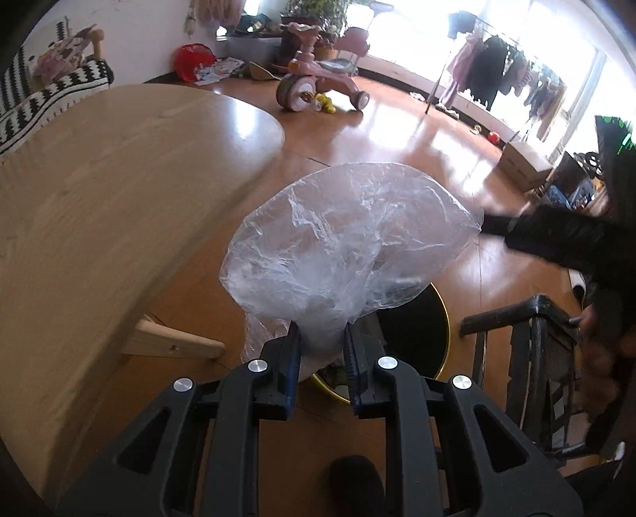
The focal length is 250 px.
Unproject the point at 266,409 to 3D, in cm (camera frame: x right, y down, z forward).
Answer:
(-1.6, 4.6, 6.2)

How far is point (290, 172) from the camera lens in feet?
2.823

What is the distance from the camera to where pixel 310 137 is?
1.056m

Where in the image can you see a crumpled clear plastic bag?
(346, 238)

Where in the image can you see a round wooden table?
(99, 199)

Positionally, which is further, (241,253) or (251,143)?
(251,143)

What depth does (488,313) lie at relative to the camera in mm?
531

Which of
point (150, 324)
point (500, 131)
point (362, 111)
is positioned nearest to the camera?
point (150, 324)

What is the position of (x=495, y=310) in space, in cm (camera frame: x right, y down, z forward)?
(47.0, 14.1, 51.5)

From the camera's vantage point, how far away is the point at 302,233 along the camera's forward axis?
0.114 meters

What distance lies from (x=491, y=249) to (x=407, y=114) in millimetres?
1391

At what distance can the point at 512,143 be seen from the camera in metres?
1.438

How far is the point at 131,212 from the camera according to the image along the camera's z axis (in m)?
0.112

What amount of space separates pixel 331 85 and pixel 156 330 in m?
1.682

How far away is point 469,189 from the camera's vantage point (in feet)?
3.773

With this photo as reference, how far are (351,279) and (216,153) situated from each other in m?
0.131

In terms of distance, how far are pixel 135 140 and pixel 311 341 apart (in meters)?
0.217

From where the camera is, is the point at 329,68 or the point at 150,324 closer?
the point at 150,324

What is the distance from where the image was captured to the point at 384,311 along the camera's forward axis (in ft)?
1.562
